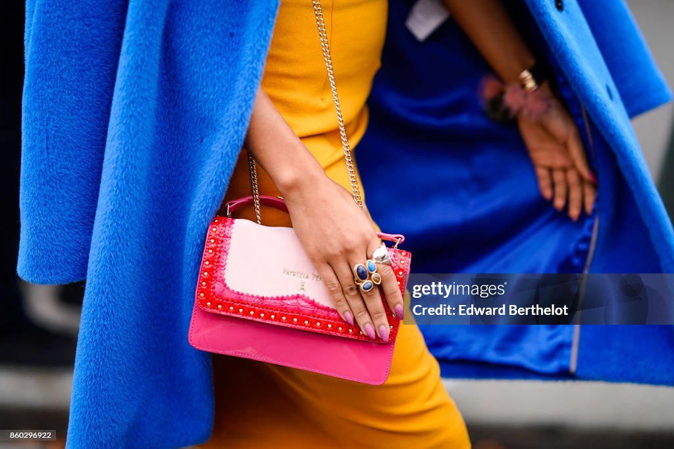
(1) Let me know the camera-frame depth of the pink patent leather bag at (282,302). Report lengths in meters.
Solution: Depth: 0.869 m.
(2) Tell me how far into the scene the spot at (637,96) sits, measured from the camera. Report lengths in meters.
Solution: The camera is 1.154 m from the spot at (637,96).
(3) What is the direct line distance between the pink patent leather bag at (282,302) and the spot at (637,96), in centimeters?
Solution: Roughly 57.3 cm in a straight line.
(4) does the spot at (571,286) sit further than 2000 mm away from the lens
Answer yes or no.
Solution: no
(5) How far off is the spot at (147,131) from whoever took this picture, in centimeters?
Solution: The depth is 86.8 cm.
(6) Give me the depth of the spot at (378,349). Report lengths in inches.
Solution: Roughly 34.3 in.
